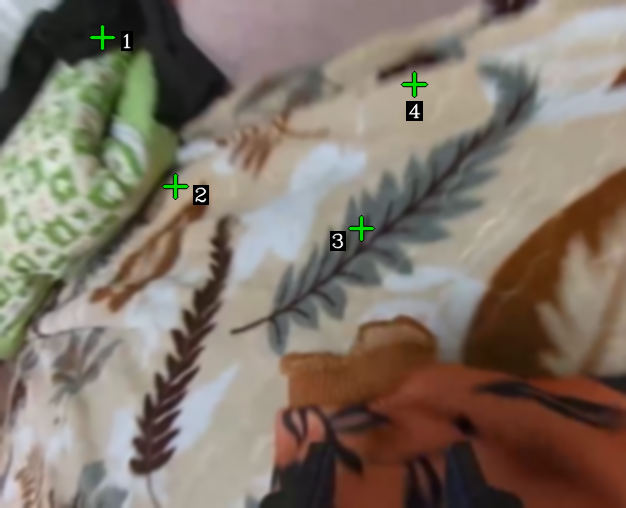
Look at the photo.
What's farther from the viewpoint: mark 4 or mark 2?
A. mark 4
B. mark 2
B. mark 2
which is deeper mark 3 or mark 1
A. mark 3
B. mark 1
B. mark 1
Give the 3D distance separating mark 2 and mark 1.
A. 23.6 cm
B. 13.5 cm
A. 23.6 cm
